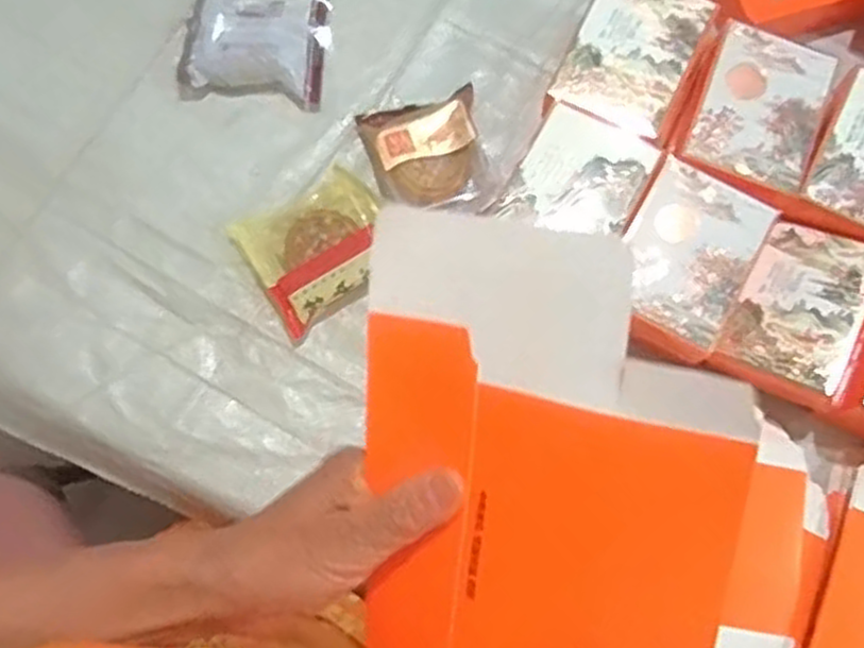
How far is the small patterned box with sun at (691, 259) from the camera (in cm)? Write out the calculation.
Endpoints: (722, 182), (644, 345)
Real span ≈ 14.3 cm
Span in the image = √((722 - 644)² + (345 - 182)²) = 181 px
Focal length ≈ 810 px
Distance = focal length × real span / span in the image = 810 × 14.3 / 181 = 64.0 cm
